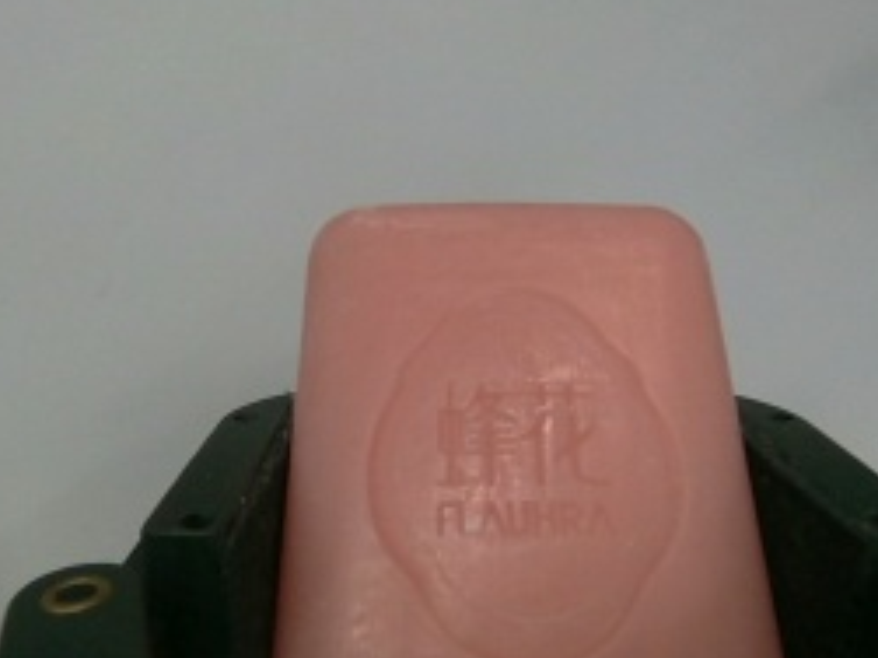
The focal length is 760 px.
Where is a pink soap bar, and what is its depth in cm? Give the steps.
Pixel: (529, 512)
Opposite edges: (288, 516), (753, 516)
Span in pixels = 753 − 288 = 465 px
Physical span ≈ 5.0 cm
Distance from the camera = focal length × physical span ÷ span in pixels = 760 × 5.0 ÷ 465 = 8.2 cm
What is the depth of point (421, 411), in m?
0.084
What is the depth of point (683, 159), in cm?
23.6
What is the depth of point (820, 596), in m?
0.074
